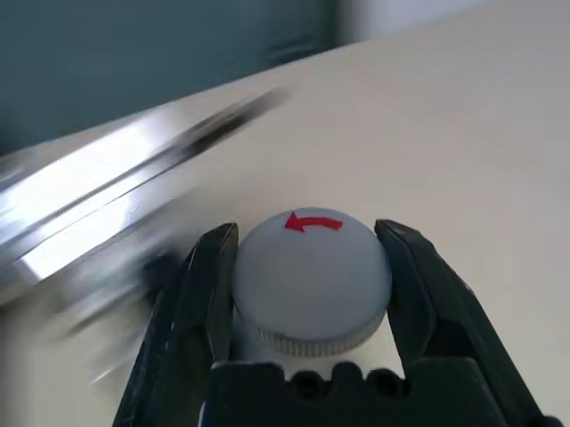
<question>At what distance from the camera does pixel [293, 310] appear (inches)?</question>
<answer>3.8 in, roughly.</answer>
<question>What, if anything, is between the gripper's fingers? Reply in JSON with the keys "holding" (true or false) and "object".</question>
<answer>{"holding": true, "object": "round grey cap with ridged sides"}</answer>
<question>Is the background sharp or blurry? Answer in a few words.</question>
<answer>Blurry, with streaks of motion blur</answer>
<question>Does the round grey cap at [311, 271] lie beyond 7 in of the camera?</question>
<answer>No.</answer>
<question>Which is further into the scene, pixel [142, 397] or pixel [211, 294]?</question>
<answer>The more distant is pixel [211, 294].</answer>
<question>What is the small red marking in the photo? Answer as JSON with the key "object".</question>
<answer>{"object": "curved arrow"}</answer>
